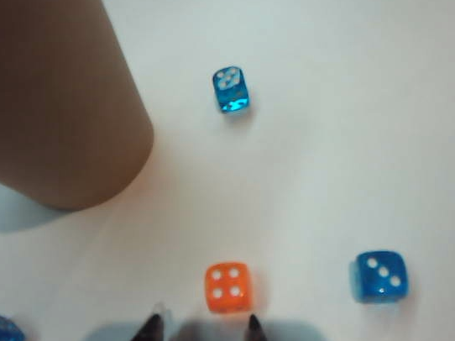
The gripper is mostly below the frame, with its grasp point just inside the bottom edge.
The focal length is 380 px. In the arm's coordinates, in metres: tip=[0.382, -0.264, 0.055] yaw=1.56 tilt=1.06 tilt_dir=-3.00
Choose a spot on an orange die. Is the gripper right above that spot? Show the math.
Orange die: at (229, 288)
Going straight down, the gripper lands at: (220, 339)
Error right in the image ≈ 0.006 m
Error up in the image ≈ 0.011 m
Image right, in the arm's axes = (cos(yaw), sin(yaw)) = (cos(1.56), sin(1.56)) = (0.011, 1.000)
Image up, in the arm's axes = (-sin(yaw), cos(yaw)) = (-1.000, 0.011)
Move = error right × image right + error up × image up = 0.006 × (0.011, 1.000) + 0.011 × (-1.000, 0.011) = (-0.011, 0.006) m
Target = tip + move = (0.382, -0.264) + (-0.011, 0.006) = (0.371, -0.258) m
Length of the move = √((-0.011)² + 0.006²) = 0.013 m
Lined up (within 0.02 m)? 0.013 < 0.02, so yes
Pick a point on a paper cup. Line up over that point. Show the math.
Paper cup: at (44, 92)
Going straight down, the gripper lands at: (220, 339)
Error right in the image ≈ -0.026 m
Error up in the image ≈ 0.045 m
Image right, in the arm's axes = (cos(yaw), sin(yaw)) = (cos(1.56), sin(1.56)) = (0.011, 1.000)
Image up, in the arm's axes = (-sin(yaw), cos(yaw)) = (-1.000, 0.011)
Move = error right × image right + error up × image up = -0.026 × (0.011, 1.000) + 0.045 × (-1.000, 0.011) = (-0.045, -0.026) m
Target = tip + move = (0.382, -0.264) + (-0.045, -0.026) = (0.337, -0.290) m
Length of the move = √((-0.045)² + (-0.026)²) = 0.052 m
Lined up to begin with (within 0.02 m)? 0.052 ≥ 0.02, so no
